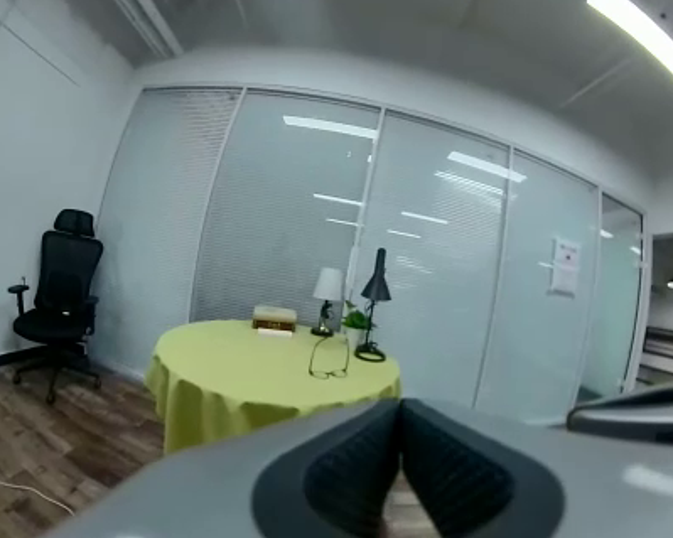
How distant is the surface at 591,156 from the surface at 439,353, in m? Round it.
2.55 meters
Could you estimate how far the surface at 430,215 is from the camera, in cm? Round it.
172 centimeters
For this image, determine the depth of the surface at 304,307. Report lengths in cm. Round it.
173 centimeters
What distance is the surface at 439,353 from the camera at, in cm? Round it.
167 centimeters
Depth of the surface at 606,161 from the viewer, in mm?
1645 millimeters
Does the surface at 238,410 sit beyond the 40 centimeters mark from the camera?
yep
